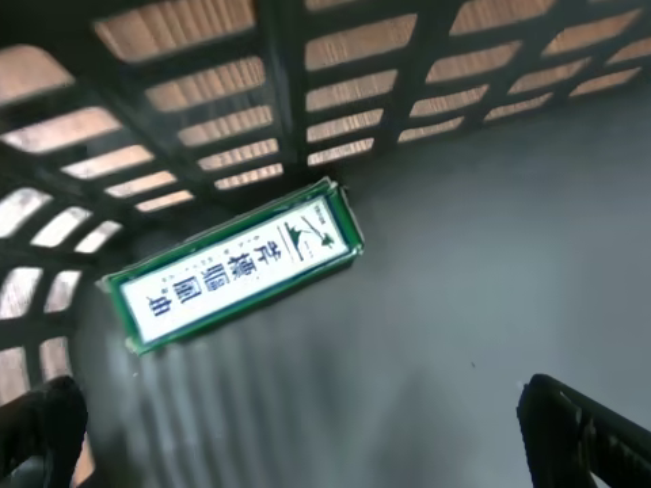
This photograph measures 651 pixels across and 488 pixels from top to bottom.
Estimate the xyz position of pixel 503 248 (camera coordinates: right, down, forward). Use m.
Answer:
(0.079, 0.002, 0.200)

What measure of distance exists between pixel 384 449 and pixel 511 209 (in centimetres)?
12.0

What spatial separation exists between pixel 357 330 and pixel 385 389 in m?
0.03

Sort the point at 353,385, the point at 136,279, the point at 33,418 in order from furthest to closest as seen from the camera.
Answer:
the point at 353,385 → the point at 136,279 → the point at 33,418

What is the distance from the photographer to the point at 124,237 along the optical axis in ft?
0.64

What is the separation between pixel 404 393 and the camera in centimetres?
19.3

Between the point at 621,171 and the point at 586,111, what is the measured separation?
1.24 inches

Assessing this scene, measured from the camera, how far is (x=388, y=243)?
0.649 feet

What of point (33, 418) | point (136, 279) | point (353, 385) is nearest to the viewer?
point (33, 418)

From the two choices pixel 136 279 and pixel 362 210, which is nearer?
pixel 136 279

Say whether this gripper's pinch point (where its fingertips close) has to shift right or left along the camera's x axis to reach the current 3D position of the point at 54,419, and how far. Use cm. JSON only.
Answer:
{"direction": "left", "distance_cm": 4.7}

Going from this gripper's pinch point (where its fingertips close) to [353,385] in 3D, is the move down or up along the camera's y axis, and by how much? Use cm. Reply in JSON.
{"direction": "down", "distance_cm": 2.8}

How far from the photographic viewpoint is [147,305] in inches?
6.80

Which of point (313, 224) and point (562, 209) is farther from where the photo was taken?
point (562, 209)

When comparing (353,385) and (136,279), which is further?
(353,385)

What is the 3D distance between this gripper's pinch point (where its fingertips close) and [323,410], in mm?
103

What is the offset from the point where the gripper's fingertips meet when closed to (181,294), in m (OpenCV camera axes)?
(-0.052, -0.014, 0.079)

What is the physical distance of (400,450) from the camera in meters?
0.19

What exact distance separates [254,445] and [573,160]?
0.19m

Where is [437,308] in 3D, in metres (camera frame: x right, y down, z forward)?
(0.049, 0.028, 0.197)

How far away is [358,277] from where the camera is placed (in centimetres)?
19.7

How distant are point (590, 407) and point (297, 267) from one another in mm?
116

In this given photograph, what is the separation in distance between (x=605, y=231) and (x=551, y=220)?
0.083 feet

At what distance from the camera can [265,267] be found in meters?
0.18

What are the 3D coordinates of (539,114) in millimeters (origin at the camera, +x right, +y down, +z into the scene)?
(95, -58, 201)

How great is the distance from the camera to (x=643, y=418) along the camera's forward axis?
0.20 metres

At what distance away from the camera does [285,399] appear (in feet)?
0.62
